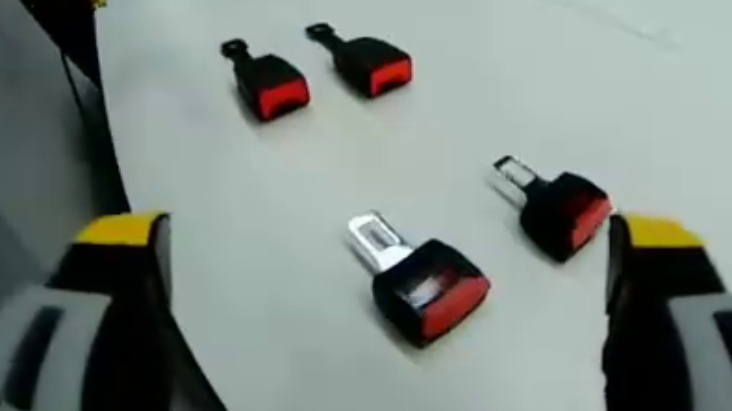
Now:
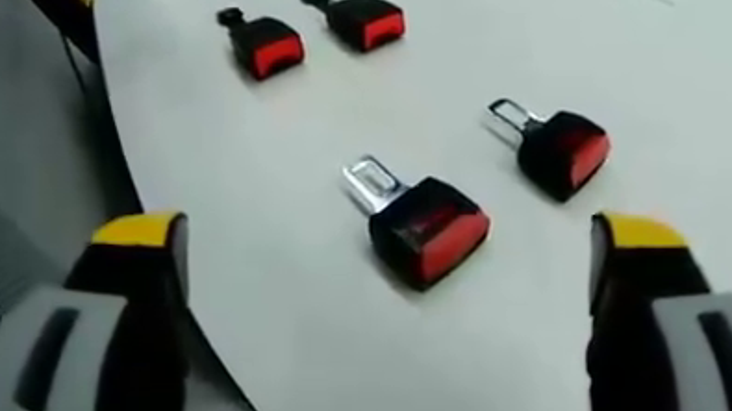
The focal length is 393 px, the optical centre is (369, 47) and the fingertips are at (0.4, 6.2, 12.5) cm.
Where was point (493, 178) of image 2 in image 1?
[495, 239]
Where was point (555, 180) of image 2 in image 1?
[555, 242]
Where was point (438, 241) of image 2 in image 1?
[439, 303]
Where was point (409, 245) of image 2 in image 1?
[411, 306]
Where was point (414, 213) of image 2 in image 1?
[417, 275]
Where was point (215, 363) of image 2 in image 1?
[215, 403]
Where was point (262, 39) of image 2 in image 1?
[267, 79]
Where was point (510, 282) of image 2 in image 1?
[508, 342]
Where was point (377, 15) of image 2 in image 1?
[384, 61]
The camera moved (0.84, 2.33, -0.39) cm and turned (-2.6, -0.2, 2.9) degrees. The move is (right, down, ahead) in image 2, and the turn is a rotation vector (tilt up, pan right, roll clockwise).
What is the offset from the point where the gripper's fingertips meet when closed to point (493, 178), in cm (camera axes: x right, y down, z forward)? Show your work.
Same point in image 1: (495, 239)
Lens distortion: too large to triangulate
Depth by eye ≈ 22.6 cm
Right of the camera ≈ 7.7 cm
Down from the camera ≈ 8.1 cm
From the fingertips = (right, down, depth) - fingertips = (7.7, 8.1, 22.6) - (0.4, 6.2, 12.5) = (7.3, 1.9, 10.1) cm
If I closed now, would that point be between the fingertips? no
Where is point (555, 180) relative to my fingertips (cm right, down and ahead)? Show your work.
Same point in image 1: (555, 242)
Lens distortion: too large to triangulate
Depth by eye ≈ 20.2 cm
Right of the camera ≈ 10.8 cm
Down from the camera ≈ 7.8 cm
From the fingertips = (right, down, depth) - fingertips = (10.8, 7.8, 20.2) - (0.4, 6.2, 12.5) = (10.4, 1.6, 7.7) cm
If I closed now, would that point be between the fingertips? no
